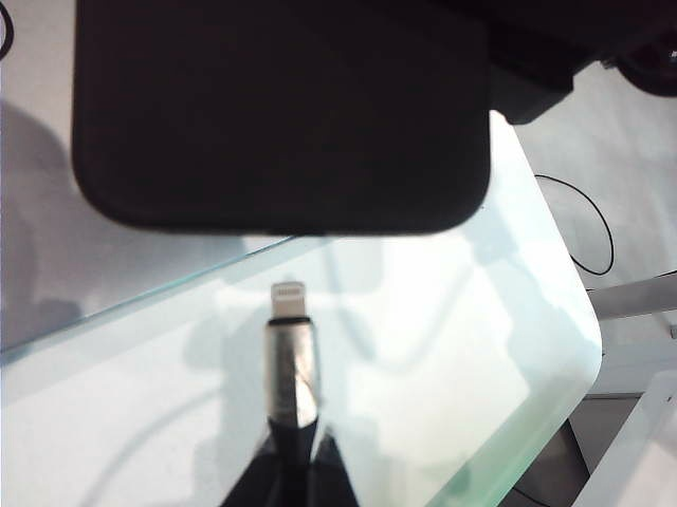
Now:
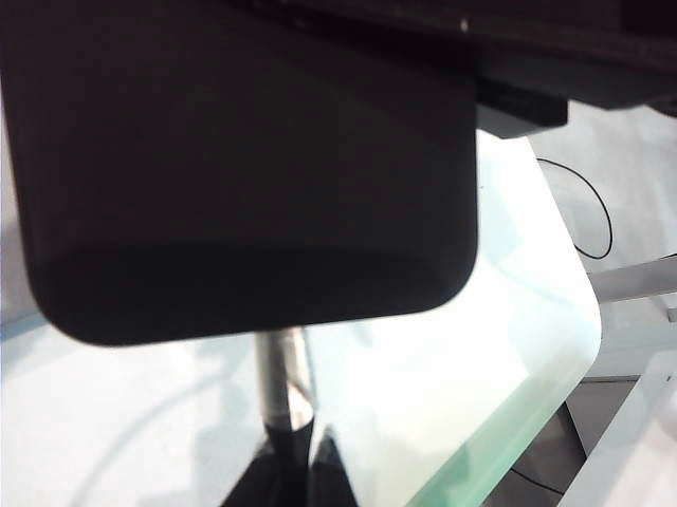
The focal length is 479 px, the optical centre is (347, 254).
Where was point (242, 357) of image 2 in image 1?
[247, 372]
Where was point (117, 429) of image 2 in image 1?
[124, 443]
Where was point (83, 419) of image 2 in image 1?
[90, 433]
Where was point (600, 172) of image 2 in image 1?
[600, 189]
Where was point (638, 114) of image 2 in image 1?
[637, 130]
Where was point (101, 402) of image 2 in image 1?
[108, 417]
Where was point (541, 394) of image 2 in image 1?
[543, 411]
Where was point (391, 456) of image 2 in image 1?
[394, 473]
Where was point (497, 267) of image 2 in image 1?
[499, 284]
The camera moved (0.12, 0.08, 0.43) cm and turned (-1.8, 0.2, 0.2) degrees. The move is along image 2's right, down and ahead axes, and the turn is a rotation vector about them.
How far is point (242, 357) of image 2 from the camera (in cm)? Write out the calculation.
Match in image 1: (247, 372)
Lens distortion: small
Corrected for the turn = (247, 372) rotated by (1.8, -0.2, -0.2) degrees = (246, 357)
Parallax in x = 246 - 242 = 4 px, too small to triangulate
Estimated depth: about 21.6 cm
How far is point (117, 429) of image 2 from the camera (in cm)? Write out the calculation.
Match in image 1: (124, 443)
Lens distortion: small
Corrected for the turn = (124, 443) rotated by (1.8, -0.2, -0.2) degrees = (125, 427)
Parallax in x = 125 - 117 = 8 px, too small to triangulate
Estimated depth: about 18.1 cm
